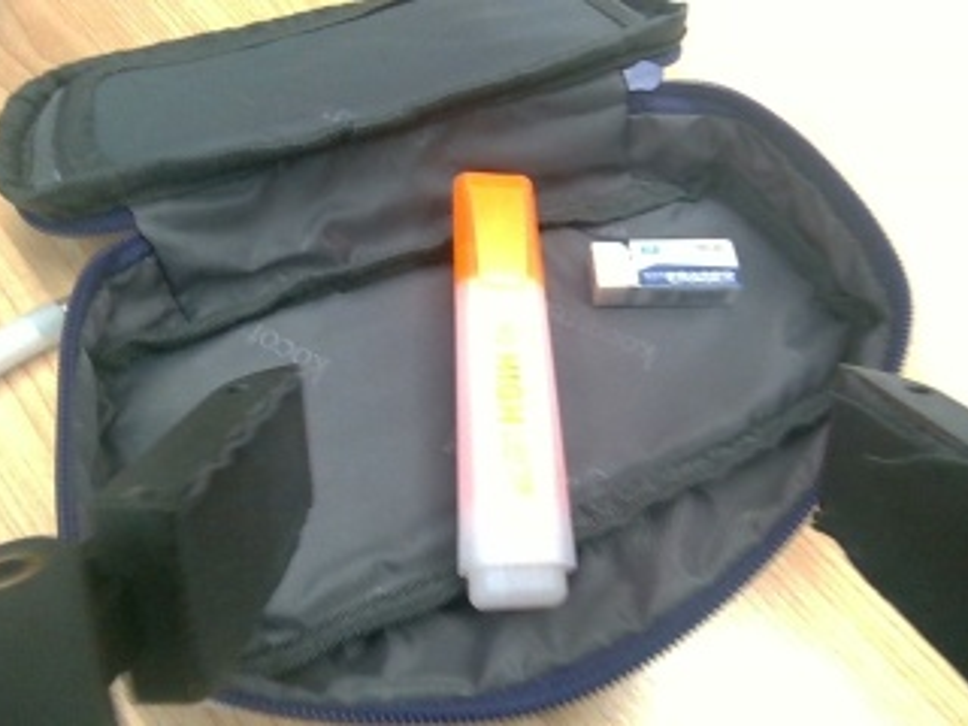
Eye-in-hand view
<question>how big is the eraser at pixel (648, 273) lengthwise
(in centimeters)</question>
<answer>4.3 centimeters</answer>
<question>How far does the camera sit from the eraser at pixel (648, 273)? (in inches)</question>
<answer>7.6 inches</answer>
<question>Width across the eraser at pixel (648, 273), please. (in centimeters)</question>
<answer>1.9 centimeters</answer>
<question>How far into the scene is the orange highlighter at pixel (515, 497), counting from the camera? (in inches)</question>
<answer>5.7 inches</answer>
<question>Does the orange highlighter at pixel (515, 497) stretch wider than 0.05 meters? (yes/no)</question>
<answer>No</answer>
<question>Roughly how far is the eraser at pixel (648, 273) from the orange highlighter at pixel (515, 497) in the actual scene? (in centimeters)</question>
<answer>8.3 centimeters</answer>
